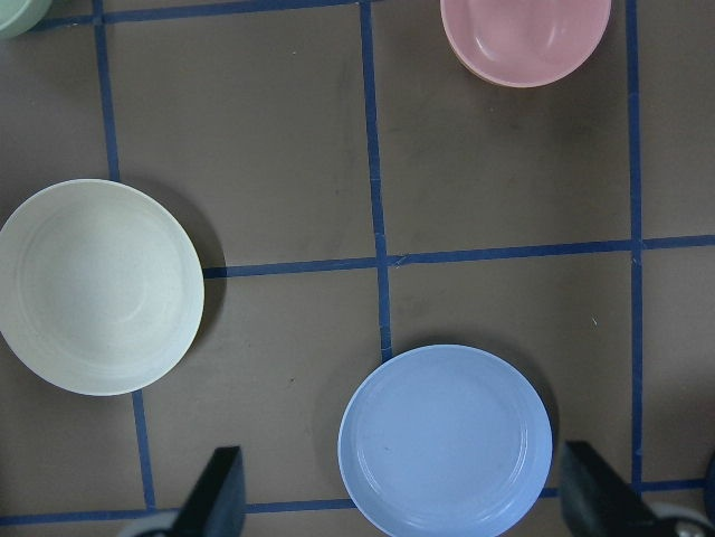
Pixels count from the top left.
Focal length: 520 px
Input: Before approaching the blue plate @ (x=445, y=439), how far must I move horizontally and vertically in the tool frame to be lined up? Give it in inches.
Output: right by 2.8 / down by 5.6
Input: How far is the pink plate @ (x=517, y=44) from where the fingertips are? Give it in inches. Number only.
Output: 16.5
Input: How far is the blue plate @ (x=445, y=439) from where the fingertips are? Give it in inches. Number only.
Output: 14.7
